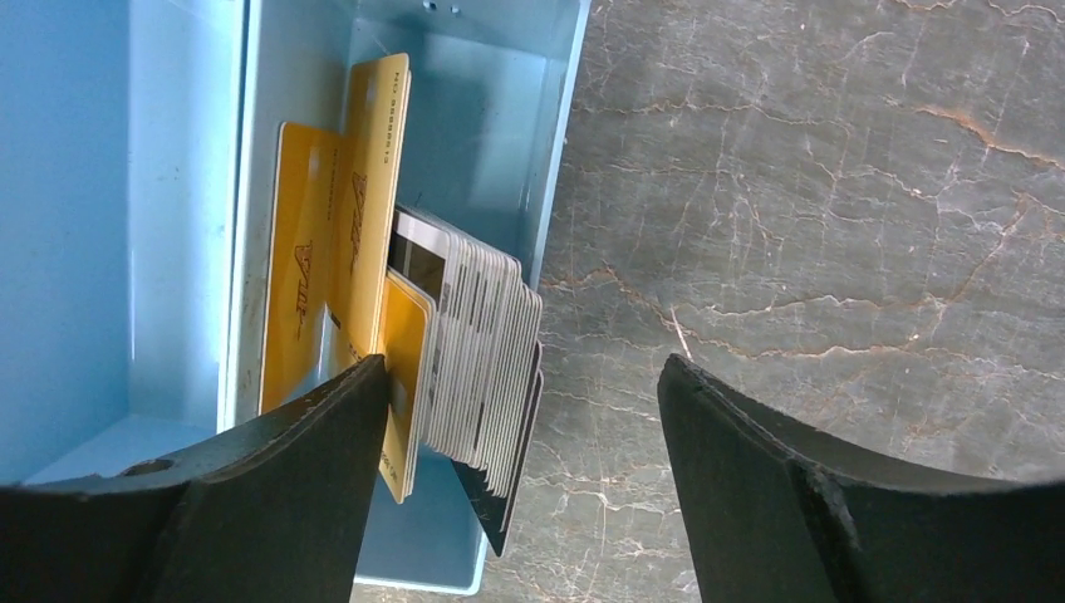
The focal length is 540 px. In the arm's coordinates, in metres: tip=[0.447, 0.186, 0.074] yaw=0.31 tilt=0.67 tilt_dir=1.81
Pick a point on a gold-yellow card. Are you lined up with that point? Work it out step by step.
Gold-yellow card: pixel (308, 153)
Where the gripper would land, going straight down: (523, 364)
Error right in the picture ≈ -0.060 m
Error up in the picture ≈ 0.057 m
Picture right, in the arm's axes = (cos(yaw), sin(yaw)) = (cos(0.31), sin(0.31)) = (0.952, 0.305)
Picture up, in the arm's axes = (-sin(yaw), cos(yaw)) = (-0.305, 0.952)
Move = error right × picture right + error up × picture up = -0.060 × (0.952, 0.305) + 0.057 × (-0.305, 0.952) = (-0.075, 0.036) m
Target = tip + move = (0.447, 0.186) + (-0.075, 0.036) = (0.372, 0.222) m
Length of the move = √((-0.075)² + 0.036²) = 0.083 m
Lined up (within 0.02 m)? 0.083 ≥ 0.02, so no
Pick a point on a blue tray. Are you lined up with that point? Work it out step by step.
Blue tray: pixel (153, 87)
Where the gripper would land, going straight down: (523, 364)
Error right in the picture ≈ -0.125 m
Error up in the picture ≈ 0.082 m
Picture right, in the arm's axes = (cos(yaw), sin(yaw)) = (cos(0.31), sin(0.31)) = (0.952, 0.305)
Picture up, in the arm's axes = (-sin(yaw), cos(yaw)) = (-0.305, 0.952)
Move = error right × picture right + error up × picture up = -0.125 × (0.952, 0.305) + 0.082 × (-0.305, 0.952) = (-0.144, 0.040) m
Target = tip + move = (0.447, 0.186) + (-0.144, 0.040) = (0.303, 0.226) m
Length of the move = √((-0.144)² + 0.040²) = 0.149 m
Lined up (within 0.02 m)? 0.149 ≥ 0.02, so no
